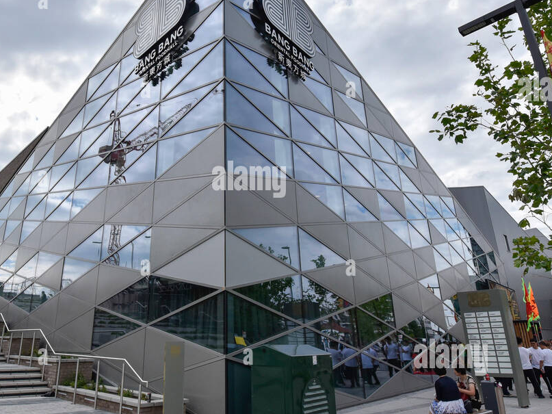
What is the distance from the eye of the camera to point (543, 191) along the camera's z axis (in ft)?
29.7

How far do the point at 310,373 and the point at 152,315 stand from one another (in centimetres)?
440

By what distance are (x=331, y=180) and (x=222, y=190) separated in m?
5.20

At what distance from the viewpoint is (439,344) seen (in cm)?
1743

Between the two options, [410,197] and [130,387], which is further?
[410,197]

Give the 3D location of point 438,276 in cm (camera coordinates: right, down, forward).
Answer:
(725, 312, 1930)

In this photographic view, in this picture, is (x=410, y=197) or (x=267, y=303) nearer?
(x=267, y=303)

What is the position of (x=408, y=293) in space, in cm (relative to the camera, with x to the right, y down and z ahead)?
(505, 334, 1637)

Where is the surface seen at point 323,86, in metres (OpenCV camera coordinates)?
(1.81, -4.74, 16.63)

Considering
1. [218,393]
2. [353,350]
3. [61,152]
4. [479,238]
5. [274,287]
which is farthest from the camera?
[479,238]

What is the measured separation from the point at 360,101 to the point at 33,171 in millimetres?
16116

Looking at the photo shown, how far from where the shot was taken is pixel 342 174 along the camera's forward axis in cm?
1519

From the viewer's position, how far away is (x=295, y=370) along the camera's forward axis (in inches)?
315

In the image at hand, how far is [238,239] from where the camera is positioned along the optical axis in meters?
10.1

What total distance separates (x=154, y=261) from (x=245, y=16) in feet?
27.2

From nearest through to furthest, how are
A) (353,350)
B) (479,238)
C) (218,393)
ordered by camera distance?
(218,393), (353,350), (479,238)

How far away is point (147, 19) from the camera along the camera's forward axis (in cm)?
1593

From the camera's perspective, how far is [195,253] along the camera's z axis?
10213 millimetres

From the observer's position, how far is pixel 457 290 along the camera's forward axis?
2078 cm

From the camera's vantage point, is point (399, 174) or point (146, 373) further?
point (399, 174)

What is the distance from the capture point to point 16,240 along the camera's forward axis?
58.9 ft

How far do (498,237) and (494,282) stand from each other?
512 centimetres

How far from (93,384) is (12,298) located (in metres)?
8.39
